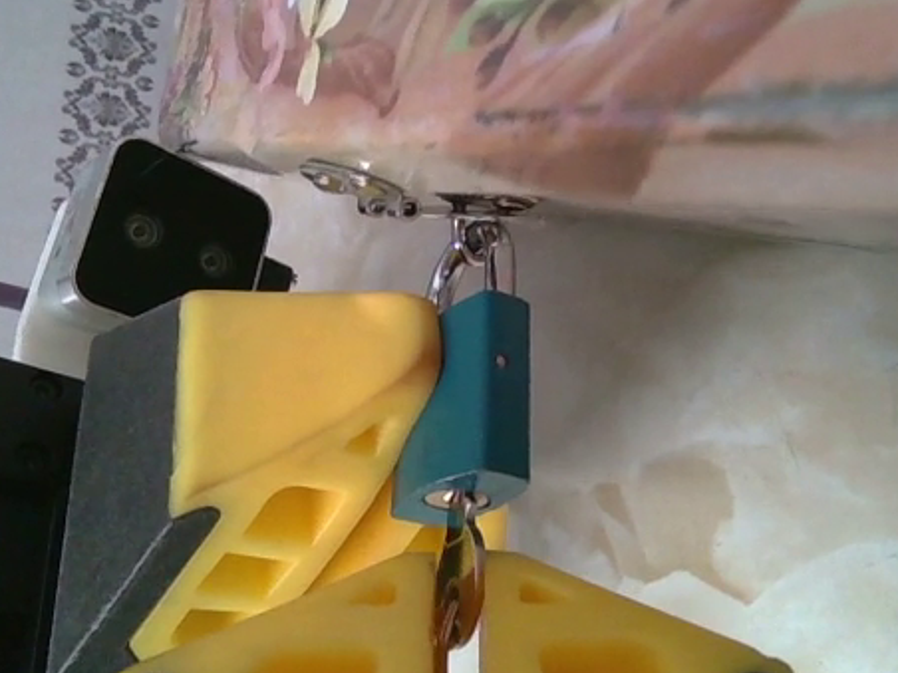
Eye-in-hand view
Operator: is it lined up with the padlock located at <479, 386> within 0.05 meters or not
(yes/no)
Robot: yes
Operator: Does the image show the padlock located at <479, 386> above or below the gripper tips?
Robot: above
